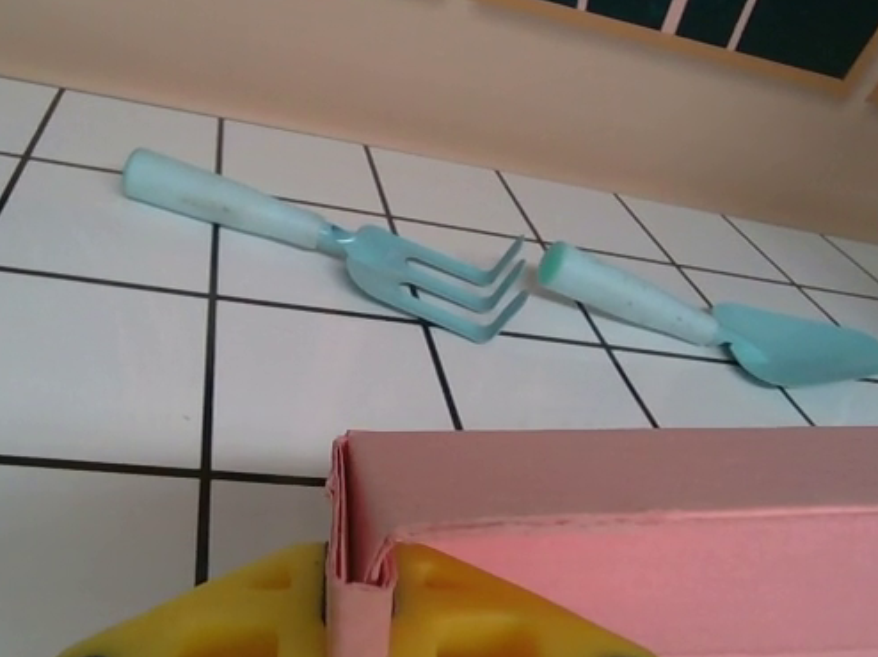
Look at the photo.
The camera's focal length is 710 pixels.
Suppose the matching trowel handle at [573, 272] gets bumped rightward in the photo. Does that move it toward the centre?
no

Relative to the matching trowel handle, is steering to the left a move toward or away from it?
away from

